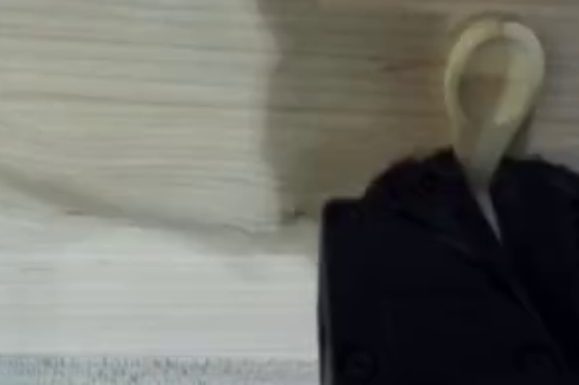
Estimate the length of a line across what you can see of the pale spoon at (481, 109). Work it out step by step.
Actual size ~ 2.5 cm
Opposite edges: (444, 95), (525, 127)
Size in pixels = sqrt((525 - 444)**2 + (127 - 95)**2) = 87 px
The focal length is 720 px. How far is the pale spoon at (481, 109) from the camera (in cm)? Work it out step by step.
Depth = focal length * actual size / size in pixels = 720 * 2.5 / 87 = 20.7 cm
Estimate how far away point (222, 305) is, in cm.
23.4
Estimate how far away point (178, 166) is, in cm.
20.7
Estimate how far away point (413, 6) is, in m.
0.184
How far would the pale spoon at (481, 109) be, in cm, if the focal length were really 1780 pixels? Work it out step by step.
Depth = focal length * actual size / size in pixels = 1780 * 2.5 / 87 = 51.1 cm
